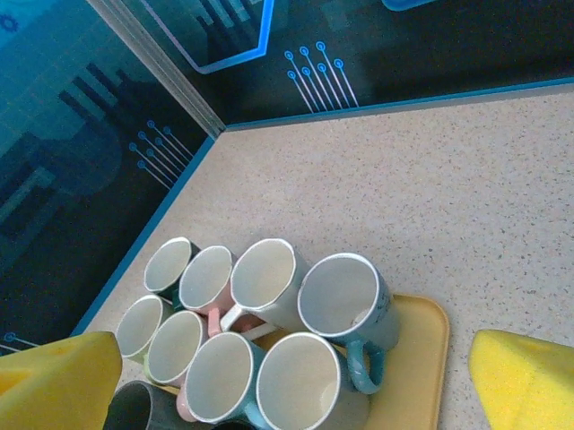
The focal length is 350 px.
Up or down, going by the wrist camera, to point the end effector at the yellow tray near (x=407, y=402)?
down
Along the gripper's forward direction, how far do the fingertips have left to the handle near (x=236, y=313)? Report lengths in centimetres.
roughly 21.9cm
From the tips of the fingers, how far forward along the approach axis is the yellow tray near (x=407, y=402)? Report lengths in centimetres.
roughly 15.1cm
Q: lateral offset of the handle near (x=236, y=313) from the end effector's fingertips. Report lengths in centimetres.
left: 5.7cm
